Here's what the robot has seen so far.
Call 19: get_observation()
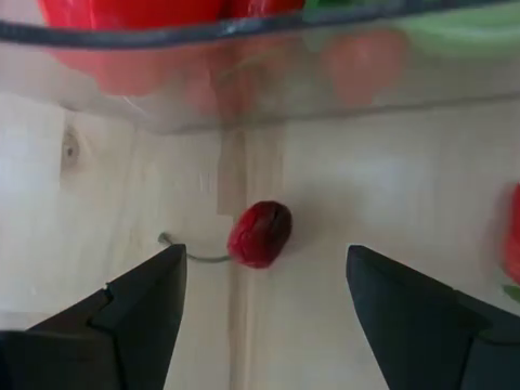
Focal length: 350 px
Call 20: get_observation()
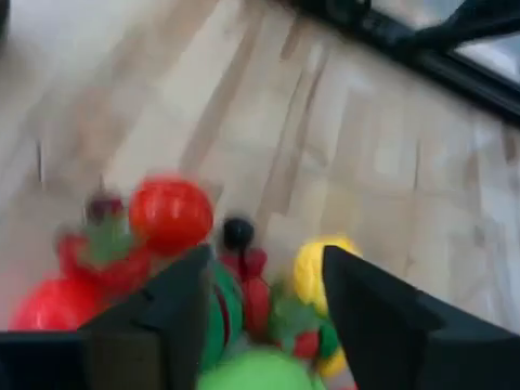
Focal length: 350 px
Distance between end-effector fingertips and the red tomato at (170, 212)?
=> About 111 millimetres.
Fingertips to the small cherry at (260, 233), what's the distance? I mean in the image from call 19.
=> 9 millimetres away.
